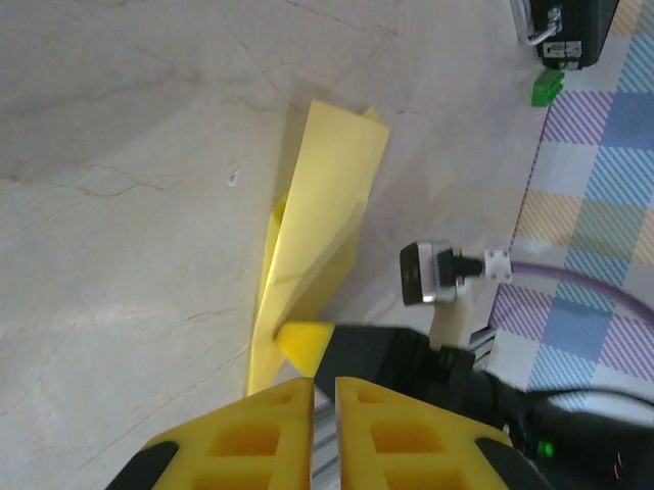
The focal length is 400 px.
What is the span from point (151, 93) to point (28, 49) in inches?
1.61

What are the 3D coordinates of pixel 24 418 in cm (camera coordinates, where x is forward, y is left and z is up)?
(15.1, 11.3, -6.5)

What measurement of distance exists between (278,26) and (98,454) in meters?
0.217

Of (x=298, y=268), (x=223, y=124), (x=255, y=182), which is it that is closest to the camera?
(x=223, y=124)

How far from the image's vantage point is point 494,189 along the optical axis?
525 mm

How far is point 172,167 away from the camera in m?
0.171

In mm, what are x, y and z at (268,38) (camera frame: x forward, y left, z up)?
(191, 25, 100)

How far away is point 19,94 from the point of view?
0.125 m

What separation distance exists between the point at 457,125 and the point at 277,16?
243 mm

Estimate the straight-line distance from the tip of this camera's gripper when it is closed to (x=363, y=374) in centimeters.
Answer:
13.3

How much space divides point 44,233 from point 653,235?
770 mm

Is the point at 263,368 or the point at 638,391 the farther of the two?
the point at 638,391

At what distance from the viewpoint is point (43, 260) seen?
0.142 metres

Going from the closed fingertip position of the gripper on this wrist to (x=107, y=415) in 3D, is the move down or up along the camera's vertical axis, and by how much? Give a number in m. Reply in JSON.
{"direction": "down", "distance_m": 0.041}

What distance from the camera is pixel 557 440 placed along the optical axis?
199 millimetres

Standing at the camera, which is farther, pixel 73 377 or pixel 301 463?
pixel 73 377

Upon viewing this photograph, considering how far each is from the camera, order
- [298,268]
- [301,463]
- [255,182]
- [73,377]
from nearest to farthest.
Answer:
[301,463] → [73,377] → [255,182] → [298,268]

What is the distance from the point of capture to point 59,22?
128mm

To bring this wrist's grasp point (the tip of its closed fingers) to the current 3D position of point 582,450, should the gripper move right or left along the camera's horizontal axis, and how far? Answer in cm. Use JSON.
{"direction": "right", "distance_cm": 12.0}

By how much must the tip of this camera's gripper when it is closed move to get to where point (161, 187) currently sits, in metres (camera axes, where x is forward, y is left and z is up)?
(0.077, 0.068, 0.060)

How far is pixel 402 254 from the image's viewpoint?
284 mm

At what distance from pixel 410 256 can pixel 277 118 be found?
127 millimetres

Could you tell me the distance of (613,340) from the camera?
0.642 meters

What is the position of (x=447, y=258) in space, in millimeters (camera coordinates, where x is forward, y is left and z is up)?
(249, -78, -8)

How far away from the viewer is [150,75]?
15.4 cm

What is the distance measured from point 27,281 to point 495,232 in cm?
56.9
